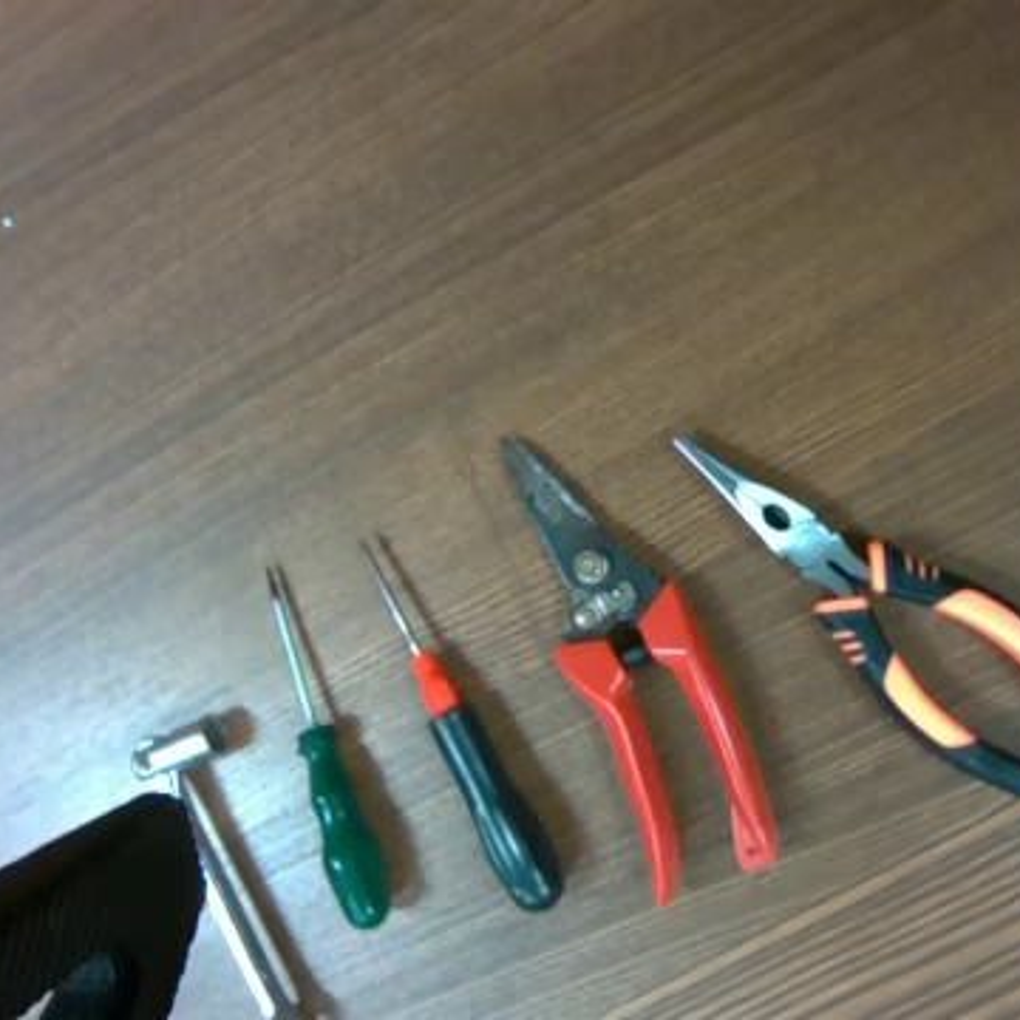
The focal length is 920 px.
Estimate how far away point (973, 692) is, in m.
0.311
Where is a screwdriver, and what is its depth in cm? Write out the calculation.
Location: (517, 845)
Endpoints: (365, 542), (548, 909)
Span in pixels = √((548 - 365)² + (909 - 542)²) = 410 px
Real span ≈ 14.9 cm
Distance from the camera = focal length × real span / span in pixels = 920 × 14.9 / 410 = 33.4 cm
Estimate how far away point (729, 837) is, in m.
0.319
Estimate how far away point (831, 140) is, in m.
0.338
